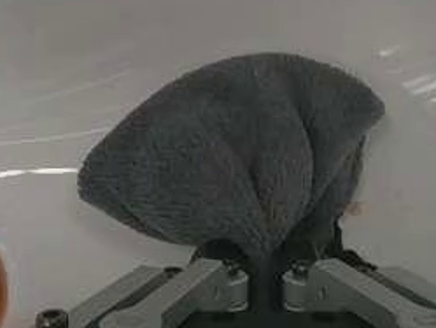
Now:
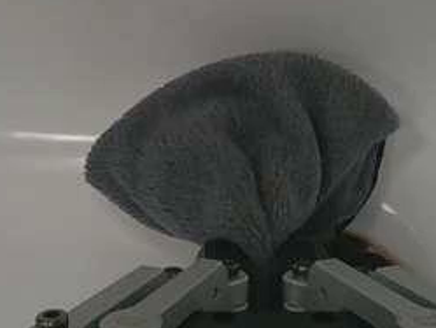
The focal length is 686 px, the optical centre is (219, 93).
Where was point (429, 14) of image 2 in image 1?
[9, 38]
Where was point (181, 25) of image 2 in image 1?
out of view
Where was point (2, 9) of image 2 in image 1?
out of view
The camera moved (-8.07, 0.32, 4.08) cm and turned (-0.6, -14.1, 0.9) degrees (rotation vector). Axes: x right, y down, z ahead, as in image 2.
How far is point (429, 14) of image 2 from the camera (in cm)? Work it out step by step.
Same point in image 1: (9, 38)
Lens distortion: small
Without the rotation = (9, 38) rotated by (0.6, 14.1, -0.9) degrees = (183, 35)
Disparity in x = 183 − 429 = -246 px
Pixels from centre = 183 − 219 = -36 px
Depth = (focal length × move right − pixels from centre × move ahead) ÷ disparity = (686 × (-8.07) − (-36) × 4.08) ÷ (-246) = (-5536.02 − (-146.88)) ÷ (-246) = -5389.14 ÷ (-246) = 21.9 cm
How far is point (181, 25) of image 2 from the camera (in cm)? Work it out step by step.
Same point in image 1: out of view, so can't triangulate
Estimated depth ≈ 23.4 cm
